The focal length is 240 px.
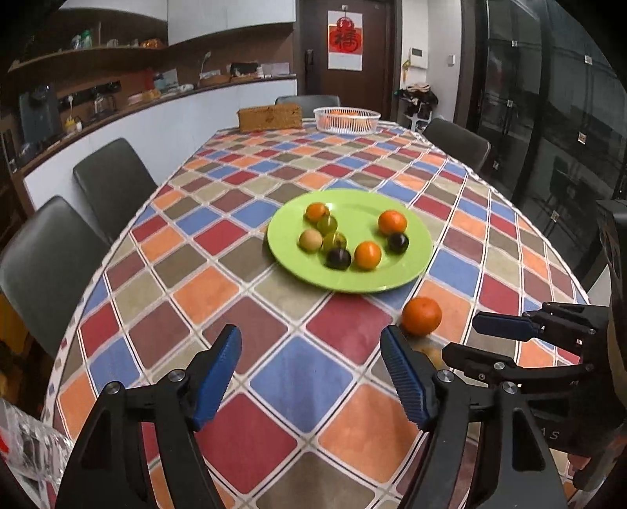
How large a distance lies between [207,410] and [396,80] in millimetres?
2544

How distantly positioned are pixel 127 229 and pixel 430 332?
1.702 ft

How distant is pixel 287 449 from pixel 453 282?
0.261 meters

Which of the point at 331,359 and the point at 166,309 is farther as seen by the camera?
the point at 166,309

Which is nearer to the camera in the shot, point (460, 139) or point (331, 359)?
point (331, 359)

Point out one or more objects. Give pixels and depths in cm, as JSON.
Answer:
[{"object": "white basket", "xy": [347, 119], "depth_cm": 74.9}, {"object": "brown box", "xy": [270, 117], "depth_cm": 79.8}, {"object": "loose orange", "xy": [421, 315], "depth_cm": 20.0}, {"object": "green plate", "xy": [392, 274], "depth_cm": 25.7}]

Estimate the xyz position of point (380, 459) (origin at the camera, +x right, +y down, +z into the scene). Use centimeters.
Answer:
(5.4, 14.9, 13.7)

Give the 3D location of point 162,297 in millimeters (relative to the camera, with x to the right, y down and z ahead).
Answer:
(-184, 38, 255)

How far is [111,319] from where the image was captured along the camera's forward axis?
22.6 centimetres

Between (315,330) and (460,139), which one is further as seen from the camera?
(460,139)

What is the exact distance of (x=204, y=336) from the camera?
0.220 m

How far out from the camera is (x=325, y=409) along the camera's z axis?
171mm

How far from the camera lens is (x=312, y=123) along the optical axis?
0.920 m

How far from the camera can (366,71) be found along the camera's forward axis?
1724 millimetres

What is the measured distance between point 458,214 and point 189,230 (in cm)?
47.5

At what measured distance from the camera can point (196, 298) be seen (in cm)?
25.5

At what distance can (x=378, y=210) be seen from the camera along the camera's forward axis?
1.174ft

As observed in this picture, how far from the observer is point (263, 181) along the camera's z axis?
0.470 metres
